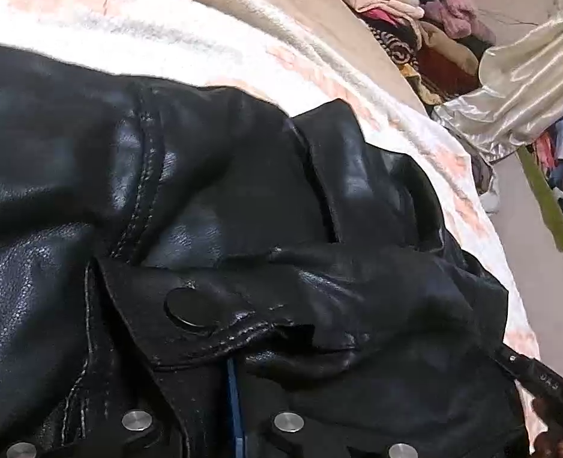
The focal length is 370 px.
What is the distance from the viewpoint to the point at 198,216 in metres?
0.14

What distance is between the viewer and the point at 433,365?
19.4 centimetres

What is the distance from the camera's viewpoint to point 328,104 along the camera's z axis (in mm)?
280

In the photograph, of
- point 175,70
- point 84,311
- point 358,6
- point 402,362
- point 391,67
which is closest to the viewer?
point 84,311

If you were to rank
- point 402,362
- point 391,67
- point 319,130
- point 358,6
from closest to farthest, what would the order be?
point 402,362, point 319,130, point 391,67, point 358,6

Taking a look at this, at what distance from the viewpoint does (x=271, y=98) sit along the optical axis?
0.950 ft

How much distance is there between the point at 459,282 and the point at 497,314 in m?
0.09

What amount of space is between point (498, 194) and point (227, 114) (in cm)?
173.7

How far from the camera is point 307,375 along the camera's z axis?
12.0cm

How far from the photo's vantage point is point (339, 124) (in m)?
0.27

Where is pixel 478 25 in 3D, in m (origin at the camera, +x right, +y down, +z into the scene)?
(1.032, -1.008, 1.451)

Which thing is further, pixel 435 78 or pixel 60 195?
pixel 435 78

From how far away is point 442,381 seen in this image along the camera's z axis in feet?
0.64

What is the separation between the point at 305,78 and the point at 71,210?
0.33 m

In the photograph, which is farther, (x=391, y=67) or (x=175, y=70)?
(x=391, y=67)

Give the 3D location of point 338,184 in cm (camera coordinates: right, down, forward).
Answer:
(3.6, -2.8, 23.3)

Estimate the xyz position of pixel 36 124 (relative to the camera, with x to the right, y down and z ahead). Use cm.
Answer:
(-7.6, -3.6, 9.6)

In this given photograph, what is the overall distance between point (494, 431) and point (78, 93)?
31.2cm

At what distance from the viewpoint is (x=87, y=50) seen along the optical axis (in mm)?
178

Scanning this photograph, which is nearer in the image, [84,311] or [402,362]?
[84,311]

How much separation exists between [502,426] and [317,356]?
7.93 inches

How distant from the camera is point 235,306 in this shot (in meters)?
0.11

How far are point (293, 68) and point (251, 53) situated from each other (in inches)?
2.53
